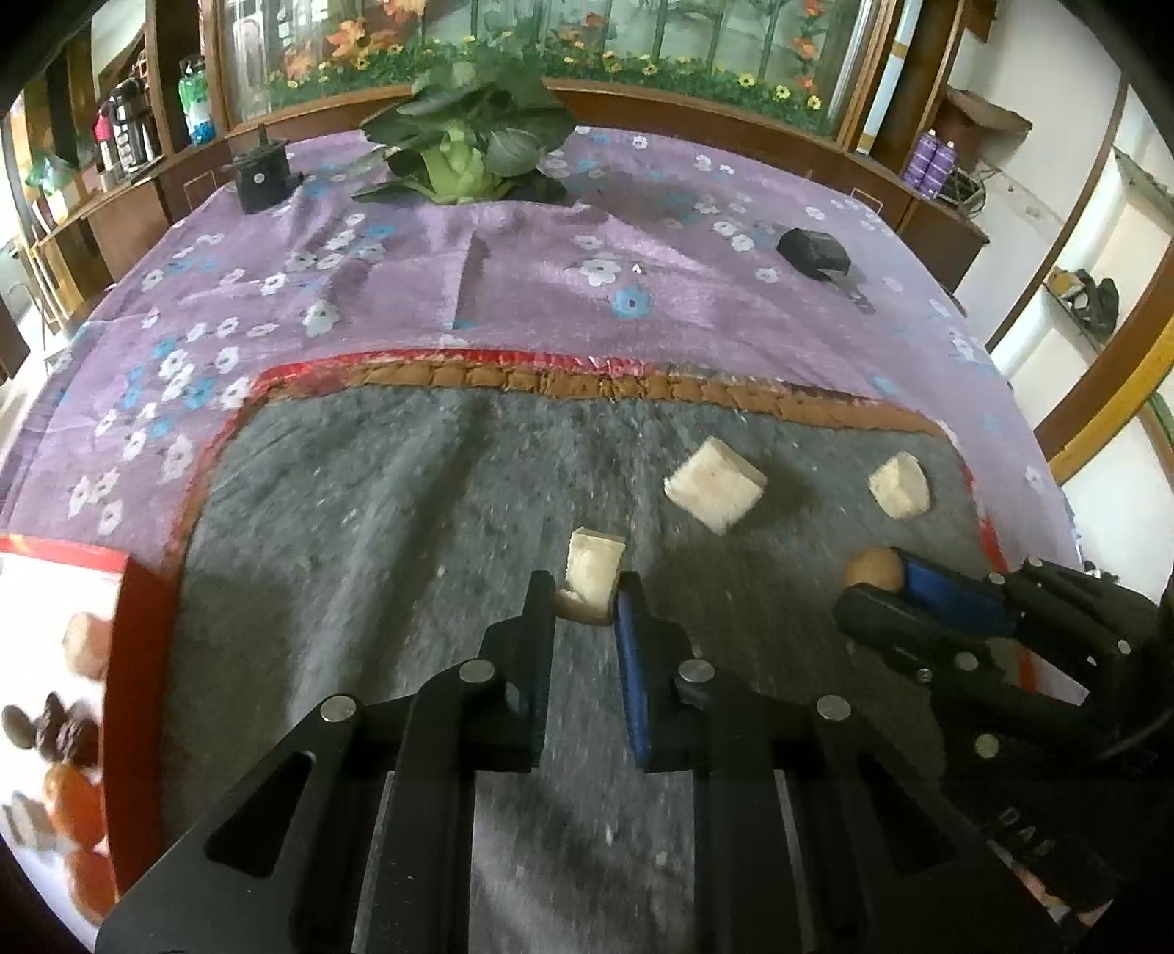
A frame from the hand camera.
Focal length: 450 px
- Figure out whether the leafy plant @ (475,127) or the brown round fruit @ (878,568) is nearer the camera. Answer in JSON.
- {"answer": "brown round fruit"}
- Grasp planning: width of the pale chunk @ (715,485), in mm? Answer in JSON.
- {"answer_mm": 26}
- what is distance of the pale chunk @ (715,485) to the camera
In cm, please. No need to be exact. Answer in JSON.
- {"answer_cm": 14}
